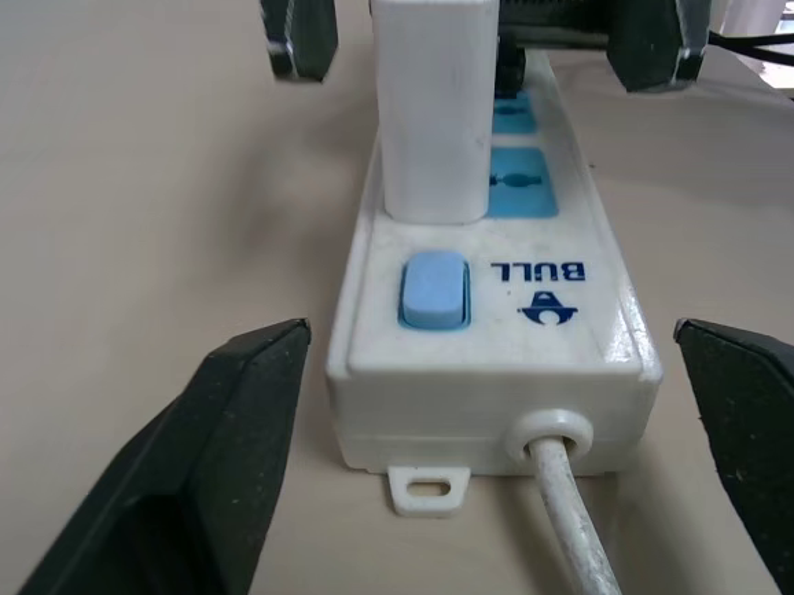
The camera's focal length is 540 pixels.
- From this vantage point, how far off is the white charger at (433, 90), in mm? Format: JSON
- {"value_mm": 103}
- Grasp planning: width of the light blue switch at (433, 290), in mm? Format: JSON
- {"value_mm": 14}
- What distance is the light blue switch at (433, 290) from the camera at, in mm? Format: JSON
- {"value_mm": 103}
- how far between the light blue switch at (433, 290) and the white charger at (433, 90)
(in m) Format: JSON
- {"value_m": 0.038}
